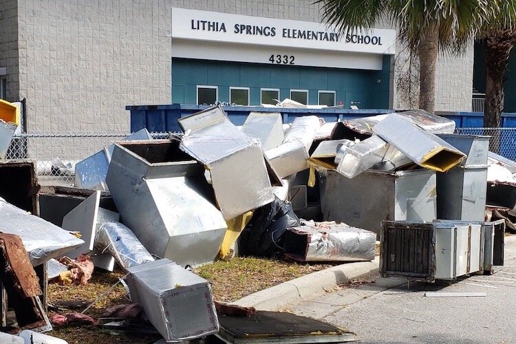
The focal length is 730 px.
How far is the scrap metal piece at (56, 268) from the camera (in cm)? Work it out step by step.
Edges: (51, 259), (51, 279)
Real size ≈ 18.7 cm
Size in the image = 279 − 259 = 20 px
Depth = focal length × real size ÷ size in the image = 730 × 18.7 ÷ 20 = 682.5 cm
